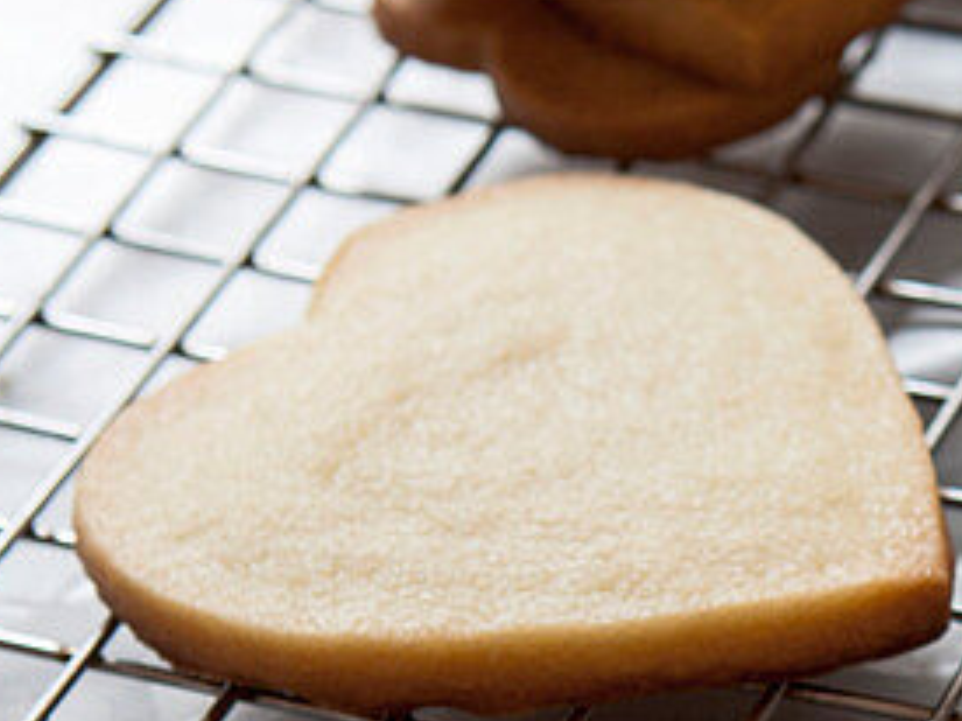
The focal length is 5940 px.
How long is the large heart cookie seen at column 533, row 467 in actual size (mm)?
74

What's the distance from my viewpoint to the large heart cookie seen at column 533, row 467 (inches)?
20.5

